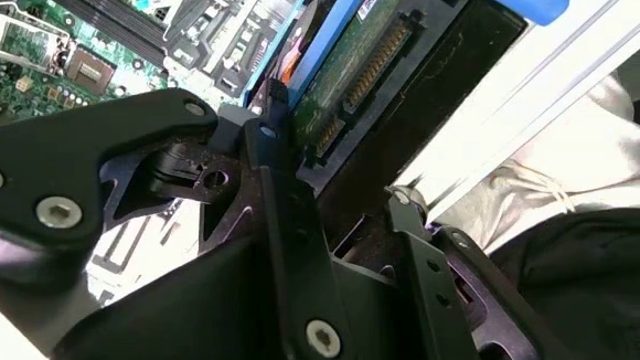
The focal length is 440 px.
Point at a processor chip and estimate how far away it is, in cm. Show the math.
Location: (86, 69)
Endpoints: (71, 59), (108, 83)
Size in pixels = √((108 - 71)² + (83 - 59)²) = 44 px
Physical size ≈ 4.4 cm
Depth = focal length × physical size / size in pixels = 440 × 4.4 / 44 = 44.0 cm
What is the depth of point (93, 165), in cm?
7.7
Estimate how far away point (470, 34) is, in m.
0.099
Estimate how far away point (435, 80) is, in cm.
10.6
